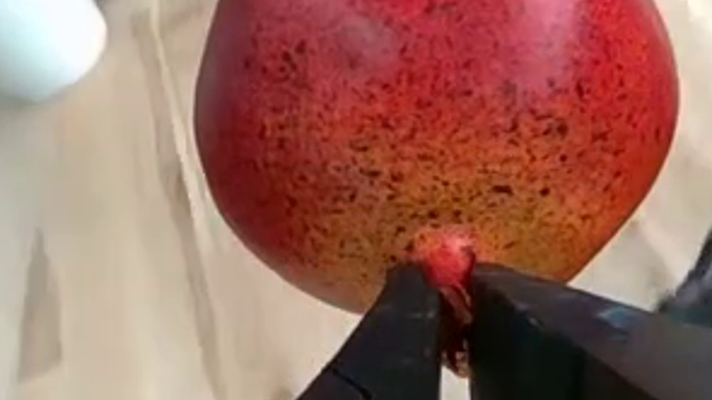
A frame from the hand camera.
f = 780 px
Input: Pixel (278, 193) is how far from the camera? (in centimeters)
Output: 12.3 cm
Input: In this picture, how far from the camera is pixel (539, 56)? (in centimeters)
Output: 11.5 cm
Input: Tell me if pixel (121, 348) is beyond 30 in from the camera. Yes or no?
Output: no
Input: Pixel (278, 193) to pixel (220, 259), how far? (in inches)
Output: 13.1 in
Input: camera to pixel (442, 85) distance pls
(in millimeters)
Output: 114 mm
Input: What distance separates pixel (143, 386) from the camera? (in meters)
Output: 0.422 m
